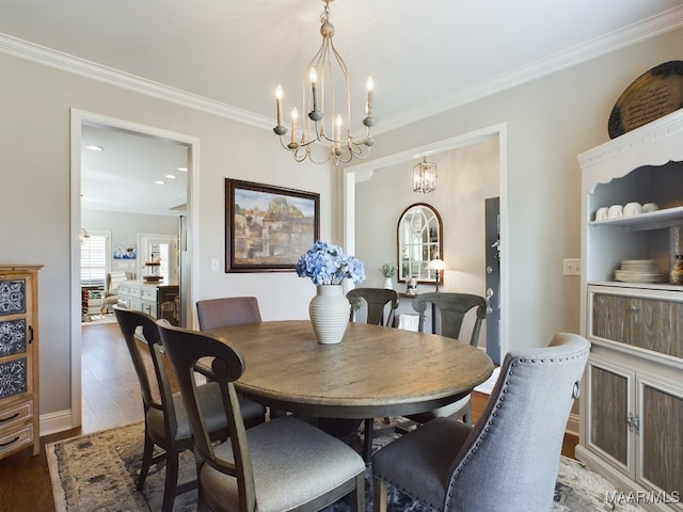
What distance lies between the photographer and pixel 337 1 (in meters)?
1.92

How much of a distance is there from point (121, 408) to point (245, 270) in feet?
5.00

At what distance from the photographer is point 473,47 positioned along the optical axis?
2.36m

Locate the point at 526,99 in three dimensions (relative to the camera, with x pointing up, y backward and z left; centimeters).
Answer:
(118, -266, -140)

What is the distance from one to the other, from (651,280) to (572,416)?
1.14 metres

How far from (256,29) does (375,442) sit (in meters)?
2.74

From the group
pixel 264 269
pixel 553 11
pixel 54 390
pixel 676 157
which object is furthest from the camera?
pixel 264 269

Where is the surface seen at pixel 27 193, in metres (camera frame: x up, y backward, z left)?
(0.42, -2.39, 2.14)

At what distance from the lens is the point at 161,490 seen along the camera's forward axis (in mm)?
1788

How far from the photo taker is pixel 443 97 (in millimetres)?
3066

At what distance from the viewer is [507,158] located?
9.03 feet

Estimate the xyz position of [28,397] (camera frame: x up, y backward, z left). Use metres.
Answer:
(-0.85, -2.12, 1.89)

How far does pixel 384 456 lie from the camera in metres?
1.27

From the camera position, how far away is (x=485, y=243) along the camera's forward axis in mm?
4457

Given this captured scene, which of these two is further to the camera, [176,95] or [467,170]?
[467,170]

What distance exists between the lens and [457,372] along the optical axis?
130 centimetres

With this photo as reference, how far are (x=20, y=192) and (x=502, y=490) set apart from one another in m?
3.15

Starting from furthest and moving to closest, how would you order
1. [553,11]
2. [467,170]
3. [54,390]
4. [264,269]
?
[467,170]
[264,269]
[54,390]
[553,11]

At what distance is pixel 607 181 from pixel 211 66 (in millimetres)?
2701

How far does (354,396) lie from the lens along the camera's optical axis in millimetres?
1085

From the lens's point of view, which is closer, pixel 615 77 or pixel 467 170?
pixel 615 77

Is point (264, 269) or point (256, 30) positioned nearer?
point (256, 30)

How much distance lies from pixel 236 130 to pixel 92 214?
7205 mm
